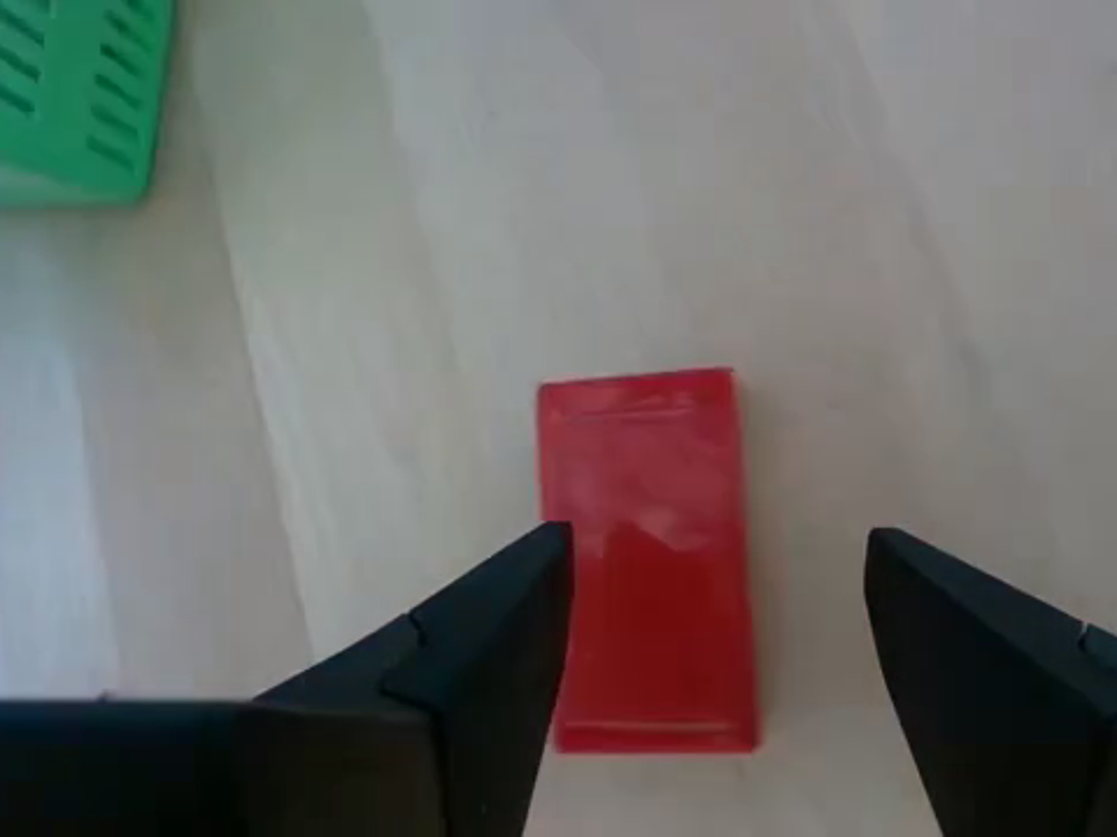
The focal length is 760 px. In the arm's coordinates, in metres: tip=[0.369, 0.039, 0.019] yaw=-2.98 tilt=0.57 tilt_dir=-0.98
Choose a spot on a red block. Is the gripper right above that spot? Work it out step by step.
Red block: at (643, 452)
Spot straight below the gripper: (728, 556)
Offset right in the picture: about -0.013 m
Offset up in the picture: about 0.017 m
Picture right, in the arm's axes = (cos(yaw), sin(yaw)) = (cos(-2.98), sin(-2.98)) = (-0.987, -0.161)
Picture up, in the arm's axes = (-sin(yaw), cos(yaw)) = (0.161, -0.987)
Move = offset right * picture right + offset up * picture up = -0.013 * (-0.987, -0.161) + 0.017 * (0.161, -0.987) = (0.016, -0.015) m
Goal = tip + move = (0.369, 0.039) + (0.016, -0.015) = (0.385, 0.024) m
Length of the move = sqrt(0.016^2 + (-0.015)^2) = 0.022 m
Lined up (within 0.02 m)? 0.022 >= 0.02, so no
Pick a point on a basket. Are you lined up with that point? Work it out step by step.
Basket: at (26, 73)
Spot straight below the gripper: (728, 556)
Offset right in the picture: about -0.133 m
Offset up in the picture: about 0.094 m
Picture right, in the arm's axes = (cos(yaw), sin(yaw)) = (cos(-2.98), sin(-2.98)) = (-0.987, -0.161)
Picture up, in the arm's axes = (-sin(yaw), cos(yaw)) = (0.161, -0.987)
Move = offset right * picture right + offset up * picture up = -0.133 * (-0.987, -0.161) + 0.094 * (0.161, -0.987) = (0.146, -0.071) m
Goal = tip + move = (0.369, 0.039) + (0.146, -0.071) = (0.515, -0.032) m
Length of the move = sqrt(0.146^2 + (-0.071)^2) = 0.162 m
Lined up (within 0.02 m)? 0.162 >= 0.02, so no
